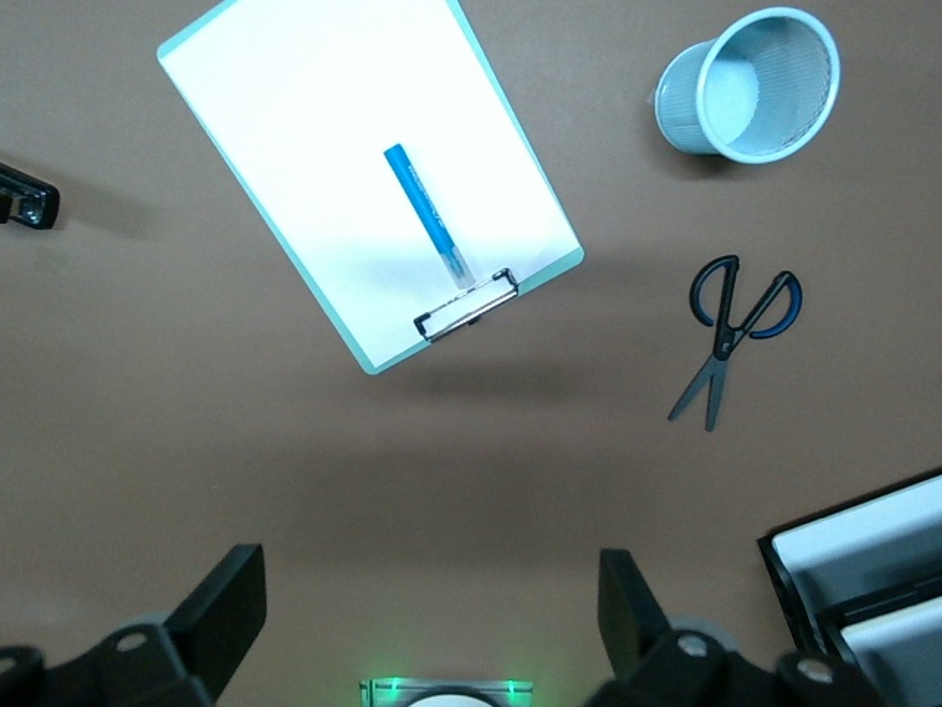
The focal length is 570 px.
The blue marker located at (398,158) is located 0.362 metres from the end effector's fingertips.
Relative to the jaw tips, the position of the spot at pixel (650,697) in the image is lower.
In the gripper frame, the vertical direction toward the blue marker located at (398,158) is up.
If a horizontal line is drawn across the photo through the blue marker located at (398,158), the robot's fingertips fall below it.
